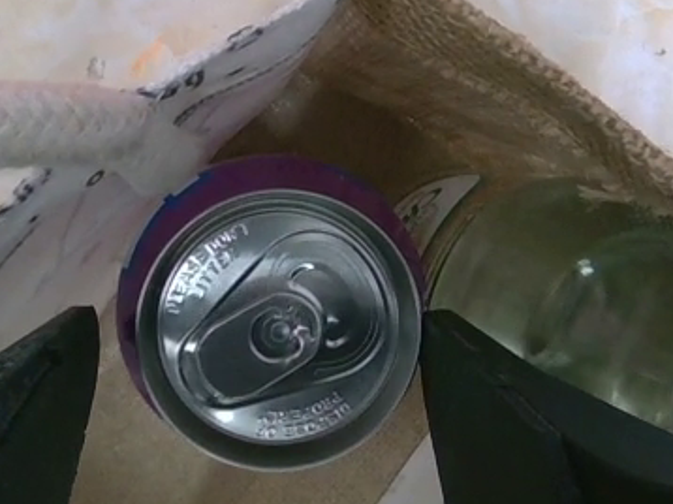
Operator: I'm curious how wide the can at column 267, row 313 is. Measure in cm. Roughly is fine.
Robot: 6 cm
